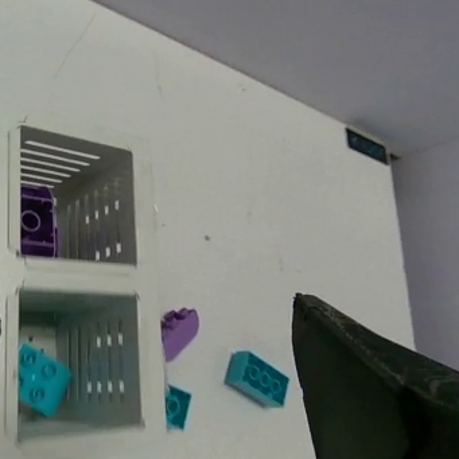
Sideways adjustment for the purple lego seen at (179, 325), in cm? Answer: right: 1.9 centimeters
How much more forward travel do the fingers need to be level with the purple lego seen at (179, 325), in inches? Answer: approximately 6.1 inches
